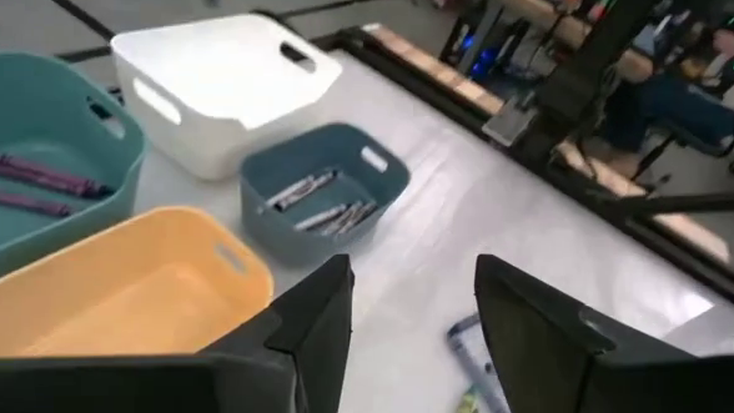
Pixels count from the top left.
[request] If you measured from the camera, would point x=10, y=292 or point x=576, y=126 be closer?
[reply] Point x=10, y=292.
[request] Tell me if point x=229, y=58 is nearer to the camera than 30 in. (yes/no)
[reply] Yes.
[request] From where this photo was taken, how far away is point x=648, y=96 in inches?
[reply] 78.4 in.
[request] I need to know: is point x=70, y=70 nearer the camera than point x=196, y=0 is? (yes/no)
[reply] Yes.
[request] Give me the direct distance from point x=648, y=96 to point x=229, y=58. Report lengths in inches.
[reply] 88.5 in.
[request] what depth is point x=566, y=30 at
Report lengths in inches.
[reply] 65.1 in.
[request] Can you measure point x=70, y=70 to point x=576, y=126 in inches?
[reply] 22.6 in.
[request] Roughly how far is point x=10, y=292 from point x=566, y=30 in the actual scene in inches?
[reply] 75.9 in.
